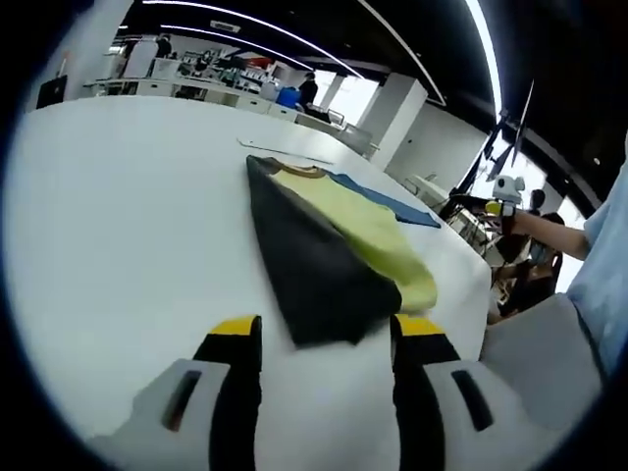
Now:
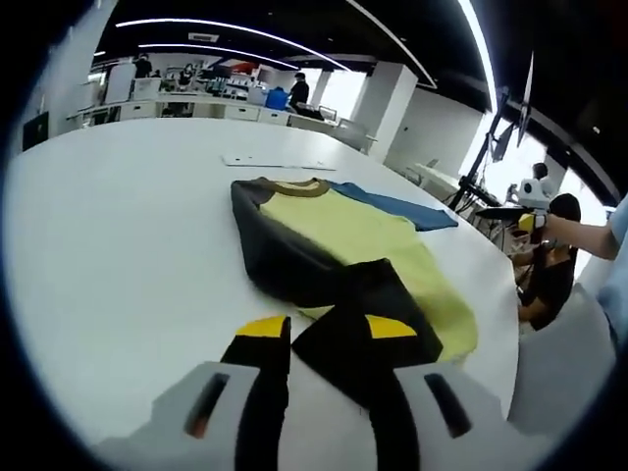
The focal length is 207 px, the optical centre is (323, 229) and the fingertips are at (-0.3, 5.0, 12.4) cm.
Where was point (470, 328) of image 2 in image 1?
[429, 286]
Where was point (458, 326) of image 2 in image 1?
[418, 283]
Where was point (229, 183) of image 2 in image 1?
[244, 157]
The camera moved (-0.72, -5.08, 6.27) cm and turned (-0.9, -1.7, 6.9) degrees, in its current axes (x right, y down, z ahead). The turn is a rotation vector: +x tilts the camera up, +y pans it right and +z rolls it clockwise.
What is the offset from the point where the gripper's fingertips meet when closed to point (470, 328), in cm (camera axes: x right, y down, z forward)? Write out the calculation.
In image 1: (429, 286)
Lens distortion: too large to triangulate
Depth ≈ 15.3 cm
Right of the camera ≈ 15.0 cm
Down from the camera ≈ 10.1 cm
From the fingertips = (right, down, depth) − fingertips = (15.0, 10.1, 15.3) − (-0.3, 5.0, 12.4) = (15.3, 5.1, 2.9) cm
Between the fingers? no
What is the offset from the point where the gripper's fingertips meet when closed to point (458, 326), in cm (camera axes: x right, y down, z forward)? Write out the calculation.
In image 1: (418, 283)
Lens distortion: too large to triangulate
Depth ≈ 15.9 cm
Right of the camera ≈ 13.7 cm
Down from the camera ≈ 9.8 cm
From the fingertips = (right, down, depth) − fingertips = (13.7, 9.8, 15.9) − (-0.3, 5.0, 12.4) = (14.0, 4.8, 3.5) cm
Between the fingers? no
